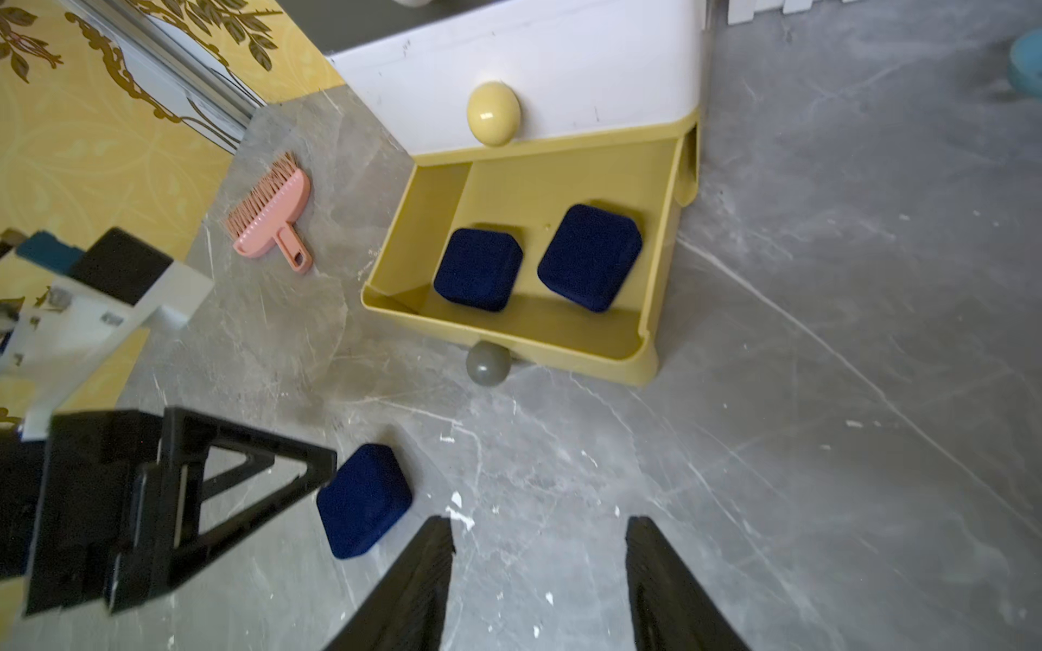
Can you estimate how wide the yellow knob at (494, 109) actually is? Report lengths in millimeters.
Best guess: 28 millimetres.

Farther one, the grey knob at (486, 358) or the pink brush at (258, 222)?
The pink brush.

